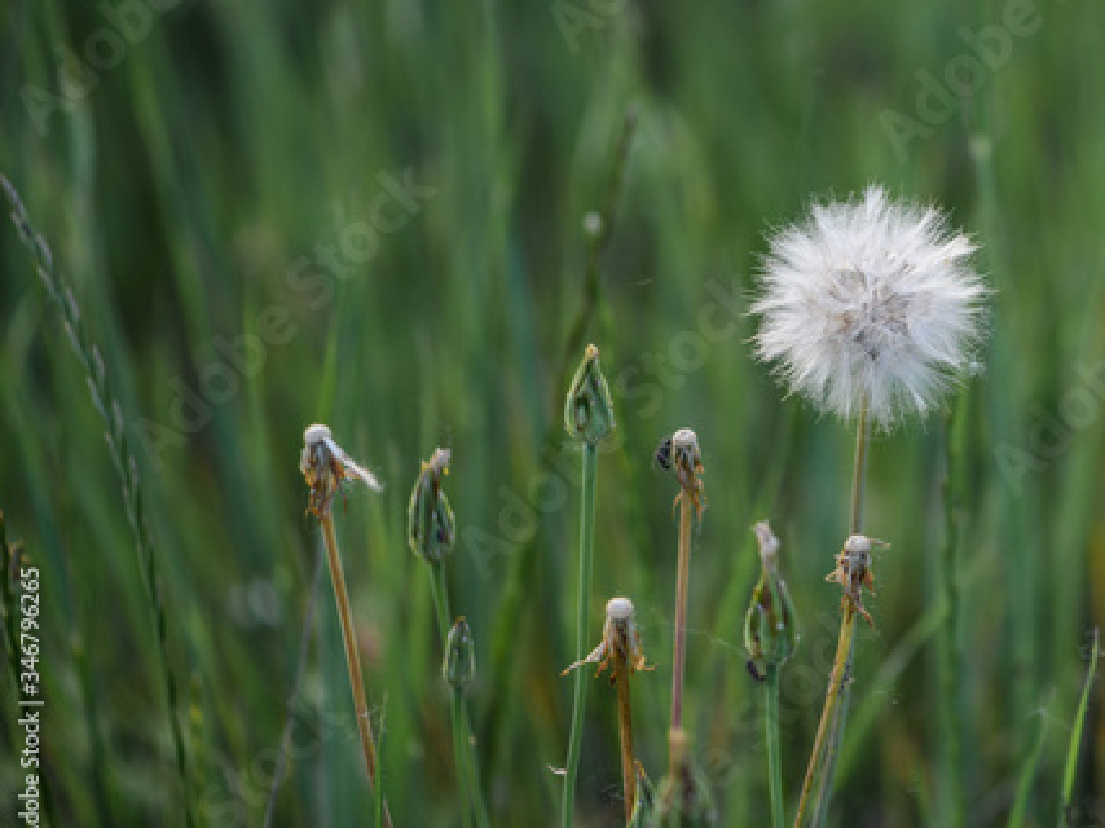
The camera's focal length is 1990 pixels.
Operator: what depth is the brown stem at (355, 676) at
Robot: It's roughly 35.3 cm from the lens.
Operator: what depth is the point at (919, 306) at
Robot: It's roughly 39.9 cm from the lens.
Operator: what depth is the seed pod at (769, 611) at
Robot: It's roughly 33.2 cm from the lens.
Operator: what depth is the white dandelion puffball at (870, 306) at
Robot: It's roughly 40.1 cm from the lens.
